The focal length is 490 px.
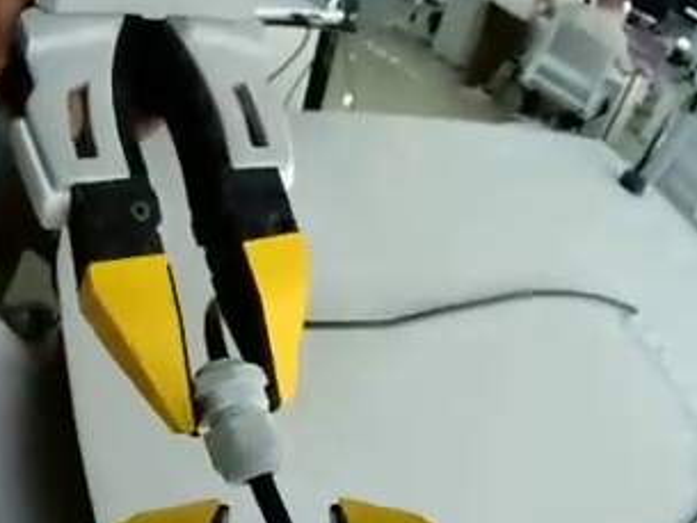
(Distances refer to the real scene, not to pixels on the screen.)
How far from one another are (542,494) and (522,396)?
9.1 cm

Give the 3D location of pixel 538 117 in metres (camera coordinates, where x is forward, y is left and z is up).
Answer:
(3.187, -1.385, 1.010)

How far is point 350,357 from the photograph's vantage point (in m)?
0.37

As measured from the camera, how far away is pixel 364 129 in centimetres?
68.1

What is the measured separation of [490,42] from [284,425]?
12.105 feet

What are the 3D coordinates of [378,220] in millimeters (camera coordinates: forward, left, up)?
(515, -32, 43)

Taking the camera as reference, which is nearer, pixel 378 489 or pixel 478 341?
pixel 378 489

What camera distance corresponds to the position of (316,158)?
1.882ft

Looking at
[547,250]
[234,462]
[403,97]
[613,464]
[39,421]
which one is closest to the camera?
[234,462]

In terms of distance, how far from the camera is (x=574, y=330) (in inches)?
19.01

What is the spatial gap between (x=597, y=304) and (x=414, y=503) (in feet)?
1.22

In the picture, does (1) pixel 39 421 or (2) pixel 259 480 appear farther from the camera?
(1) pixel 39 421

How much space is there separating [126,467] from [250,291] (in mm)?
188

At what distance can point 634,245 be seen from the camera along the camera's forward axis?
703 mm

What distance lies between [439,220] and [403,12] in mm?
4446

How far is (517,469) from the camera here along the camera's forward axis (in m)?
0.33

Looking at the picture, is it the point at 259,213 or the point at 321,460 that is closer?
the point at 259,213

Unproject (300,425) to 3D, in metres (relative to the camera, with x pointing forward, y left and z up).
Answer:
(0.309, 0.029, -0.109)

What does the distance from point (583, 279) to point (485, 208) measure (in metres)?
0.16

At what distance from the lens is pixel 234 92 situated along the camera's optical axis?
0.488 ft

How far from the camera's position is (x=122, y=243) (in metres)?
0.11

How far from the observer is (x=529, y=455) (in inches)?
13.58

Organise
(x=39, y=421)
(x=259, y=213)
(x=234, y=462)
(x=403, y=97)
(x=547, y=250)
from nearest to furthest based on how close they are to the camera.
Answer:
(x=234, y=462)
(x=259, y=213)
(x=39, y=421)
(x=547, y=250)
(x=403, y=97)
